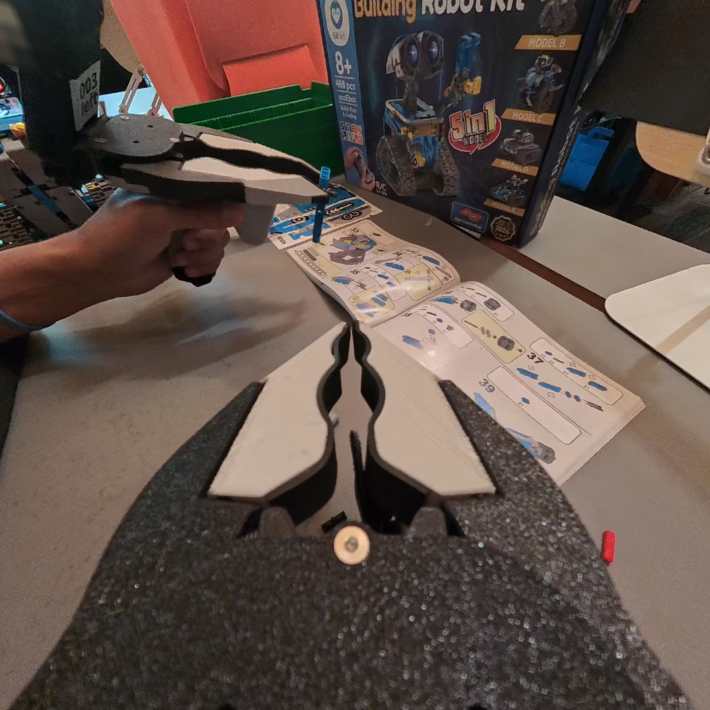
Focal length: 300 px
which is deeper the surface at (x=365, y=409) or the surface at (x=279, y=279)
the surface at (x=279, y=279)

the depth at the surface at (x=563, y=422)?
8.5 inches

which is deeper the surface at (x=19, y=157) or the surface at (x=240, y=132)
the surface at (x=240, y=132)

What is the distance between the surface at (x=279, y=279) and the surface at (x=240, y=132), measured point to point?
9.6 inches

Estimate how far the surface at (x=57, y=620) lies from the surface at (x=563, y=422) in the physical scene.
13.1 inches

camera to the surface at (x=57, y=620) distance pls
6.4 inches

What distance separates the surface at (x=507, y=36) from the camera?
9.8 inches

